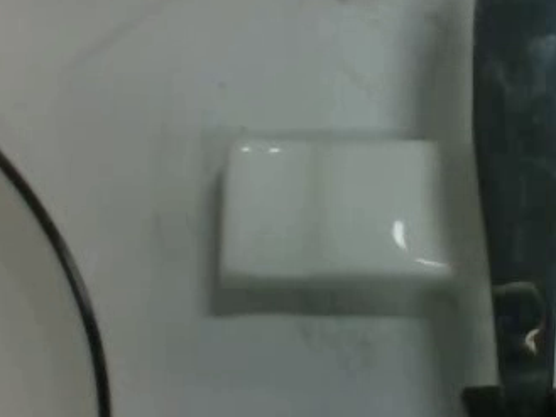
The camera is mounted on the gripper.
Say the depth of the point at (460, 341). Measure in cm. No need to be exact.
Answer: 21 centimeters
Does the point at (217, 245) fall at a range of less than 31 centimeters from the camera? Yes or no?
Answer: yes
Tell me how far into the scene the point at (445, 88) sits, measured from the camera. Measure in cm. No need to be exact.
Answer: 22 centimeters
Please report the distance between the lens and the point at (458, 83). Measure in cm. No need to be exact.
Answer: 22 centimeters
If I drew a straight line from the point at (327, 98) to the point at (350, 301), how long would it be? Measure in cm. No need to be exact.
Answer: 5 centimeters
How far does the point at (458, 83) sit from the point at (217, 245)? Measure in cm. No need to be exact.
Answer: 6 centimeters
